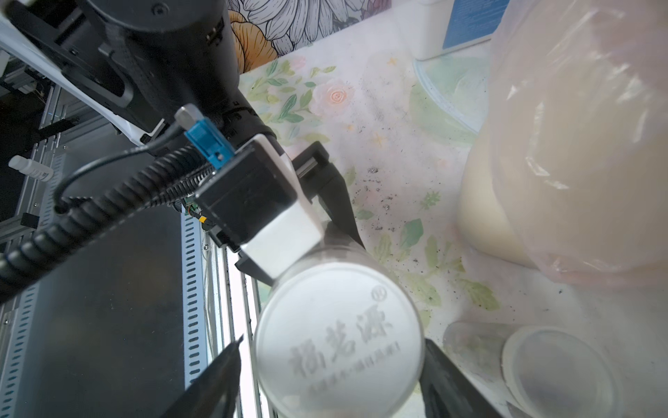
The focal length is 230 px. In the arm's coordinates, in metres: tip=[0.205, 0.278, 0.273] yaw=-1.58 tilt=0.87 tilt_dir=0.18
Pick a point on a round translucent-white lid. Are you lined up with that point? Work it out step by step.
Round translucent-white lid: pixel (337, 336)
Spot straight below the gripper: (329, 351)
Error right in the picture ≈ 0.006 m
Error up in the picture ≈ 0.006 m
Picture right, in the arm's axes = (cos(yaw), sin(yaw)) = (cos(-1.58), sin(-1.58)) = (-0.009, -1.000)
Picture up, in the arm's axes = (-sin(yaw), cos(yaw)) = (1.000, -0.009)
Move = error right × picture right + error up × picture up = 0.006 × (-0.009, -1.000) + 0.006 × (1.000, -0.009) = (0.006, -0.006) m
New position = tip + move = (0.205, 0.278) + (0.006, -0.006) = (0.211, 0.272) m
Distance to move = √(0.006² + (-0.006)²) = 0.008 m
Lined up (within 0.02 m)? 0.008 < 0.02, so yes
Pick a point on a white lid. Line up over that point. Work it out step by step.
White lid: pixel (556, 365)
Spot straight below the gripper: (329, 351)
Error right in the picture ≈ 0.124 m
Error up in the picture ≈ -0.012 m
Picture right, in the arm's axes = (cos(yaw), sin(yaw)) = (cos(-1.58), sin(-1.58)) = (-0.009, -1.000)
Picture up, in the arm's axes = (-sin(yaw), cos(yaw)) = (1.000, -0.009)
Move = error right × picture right + error up × picture up = 0.124 × (-0.009, -1.000) + (-0.012) × (1.000, -0.009) = (-0.013, -0.124) m
New position = tip + move = (0.205, 0.278) + (-0.013, -0.124) = (0.192, 0.154) m
Distance to move = √((-0.013)² + (-0.124)²) = 0.125 m
Already lined up (within 0.02 m)? 0.125 ≥ 0.02, so no
